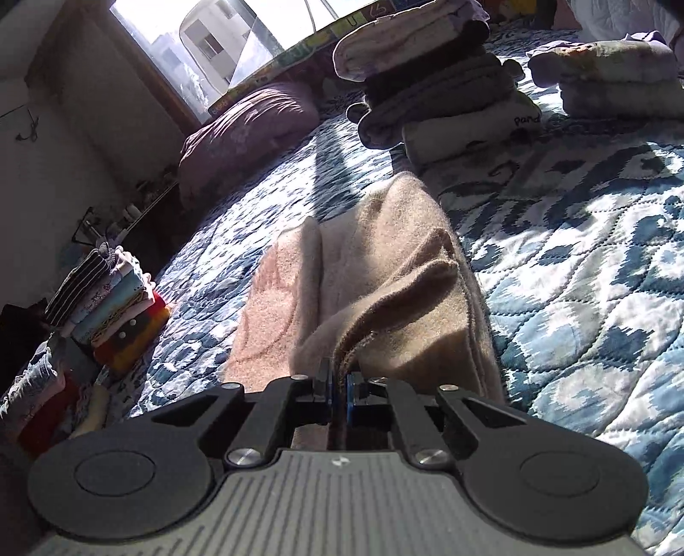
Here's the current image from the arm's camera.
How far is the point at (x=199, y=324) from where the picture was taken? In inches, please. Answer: Its depth is about 17.2in.
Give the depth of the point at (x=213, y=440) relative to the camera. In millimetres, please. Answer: That's 64mm.
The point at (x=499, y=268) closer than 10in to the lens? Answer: Yes
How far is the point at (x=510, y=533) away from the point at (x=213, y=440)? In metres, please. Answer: Around 0.064m.
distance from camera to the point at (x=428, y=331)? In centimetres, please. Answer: The camera is 16.4cm from the point at (x=428, y=331).
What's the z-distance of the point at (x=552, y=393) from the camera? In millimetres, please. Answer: I'd estimate 135mm.
